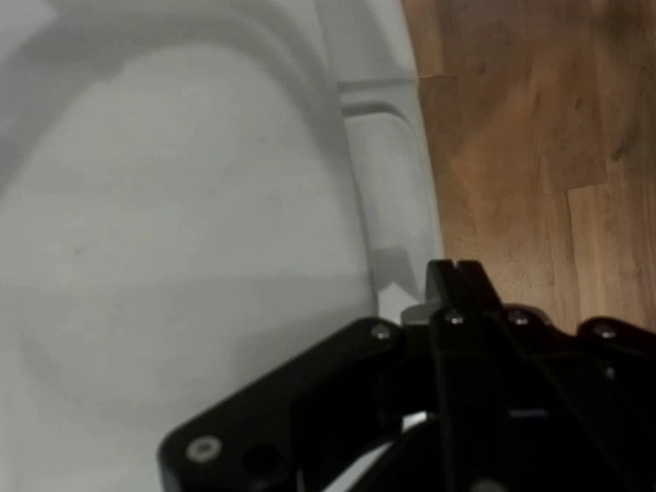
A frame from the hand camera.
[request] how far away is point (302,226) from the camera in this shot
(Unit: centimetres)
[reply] 17.4 cm
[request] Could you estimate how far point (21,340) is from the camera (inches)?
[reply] 6.5 in
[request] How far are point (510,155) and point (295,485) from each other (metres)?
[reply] 0.866 m
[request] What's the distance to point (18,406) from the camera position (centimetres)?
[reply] 16.5 cm
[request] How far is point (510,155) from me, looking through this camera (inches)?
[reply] 34.4 in
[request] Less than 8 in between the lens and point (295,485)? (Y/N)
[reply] Y
